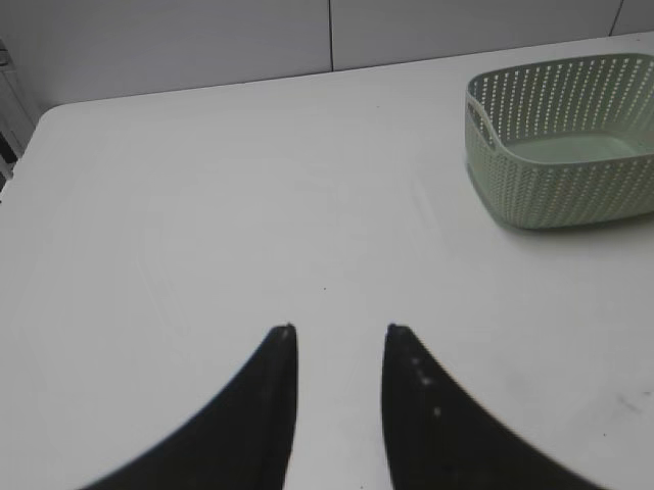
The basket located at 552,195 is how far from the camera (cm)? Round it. approx. 40 centimetres
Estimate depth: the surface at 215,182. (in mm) approx. 519 millimetres
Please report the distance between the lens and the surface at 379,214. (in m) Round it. approx. 0.47 metres
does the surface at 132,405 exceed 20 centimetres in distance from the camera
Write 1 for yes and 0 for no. 1
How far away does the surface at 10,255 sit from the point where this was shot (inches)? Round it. approx. 18 inches
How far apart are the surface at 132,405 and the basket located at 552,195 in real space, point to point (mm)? approx. 348 millimetres
